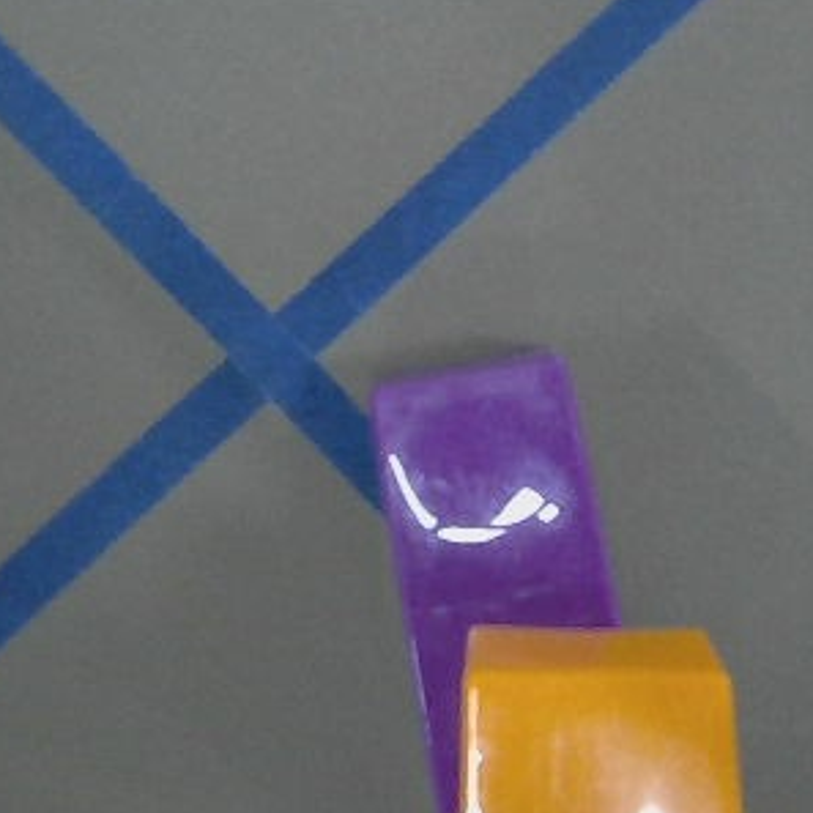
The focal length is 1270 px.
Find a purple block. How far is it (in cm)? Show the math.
Location: (485, 483)
Endpoints: (408, 626), (615, 589)
Size in the image = √((615 - 408)² + (626 - 589)²) = 210 px
True size ≈ 3.2 cm
Depth = focal length × true size / size in the image = 1270 × 3.2 / 210 = 19.4 cm
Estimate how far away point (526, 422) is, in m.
0.194
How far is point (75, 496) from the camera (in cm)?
21.1
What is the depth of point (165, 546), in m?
0.212
